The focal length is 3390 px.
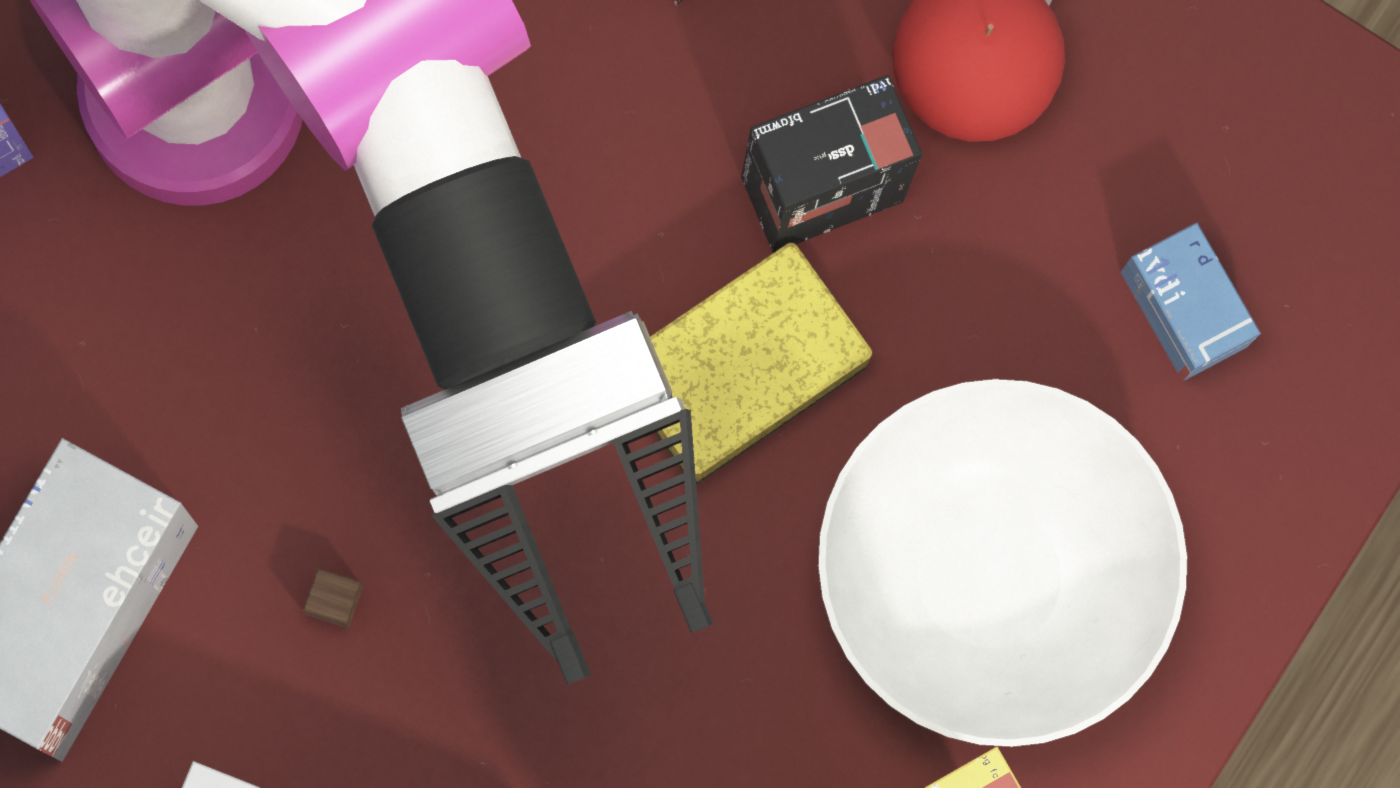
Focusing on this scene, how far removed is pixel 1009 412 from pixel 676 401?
1.045 ft

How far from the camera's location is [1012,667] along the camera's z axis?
160.2 centimetres

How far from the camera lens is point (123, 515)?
60.24 inches

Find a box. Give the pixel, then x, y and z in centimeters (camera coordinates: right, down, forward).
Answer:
(78, 590), at (-27.9, 8.8, 152.3)

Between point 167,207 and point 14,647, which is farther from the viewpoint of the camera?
point 167,207

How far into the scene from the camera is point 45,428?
1.612 metres

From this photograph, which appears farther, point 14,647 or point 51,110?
point 51,110

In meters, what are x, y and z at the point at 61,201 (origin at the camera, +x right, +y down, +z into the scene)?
(-0.308, -0.093, 1.633)

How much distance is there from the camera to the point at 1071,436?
159.7 cm

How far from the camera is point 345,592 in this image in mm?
1582

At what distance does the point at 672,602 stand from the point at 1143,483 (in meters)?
0.229

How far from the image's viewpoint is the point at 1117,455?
5.208 ft

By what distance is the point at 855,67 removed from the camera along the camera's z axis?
1.660 m

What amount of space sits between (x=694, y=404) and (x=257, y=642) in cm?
23.5

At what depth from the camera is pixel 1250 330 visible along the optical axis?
63.22 inches

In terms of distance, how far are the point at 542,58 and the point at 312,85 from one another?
1.193ft

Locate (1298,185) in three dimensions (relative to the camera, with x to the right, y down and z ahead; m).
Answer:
(0.293, -0.102, 1.657)
